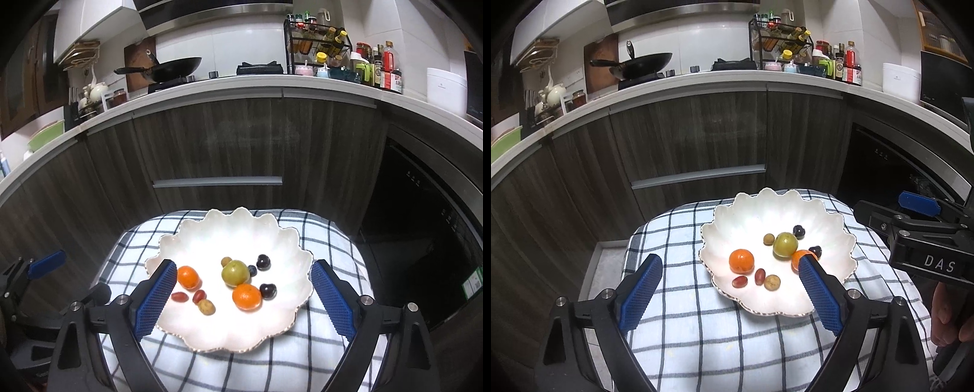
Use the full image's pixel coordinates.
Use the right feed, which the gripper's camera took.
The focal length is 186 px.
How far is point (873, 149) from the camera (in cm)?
54.4
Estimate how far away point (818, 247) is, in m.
0.320
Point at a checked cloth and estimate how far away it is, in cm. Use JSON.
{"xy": [687, 331], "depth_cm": 23.7}
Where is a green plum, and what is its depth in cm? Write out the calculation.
Position in the image: (785, 244)
Endpoints: (782, 259), (788, 232)
Size in the image = √((788 - 782)² + (259 - 232)²) = 28 px
True size ≈ 5.0 cm
Depth = focal length × true size / size in the image = 186 × 5.0 / 28 = 33.2 cm
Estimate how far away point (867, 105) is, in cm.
50.0
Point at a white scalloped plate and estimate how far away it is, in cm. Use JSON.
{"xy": [829, 217], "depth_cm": 34.8}
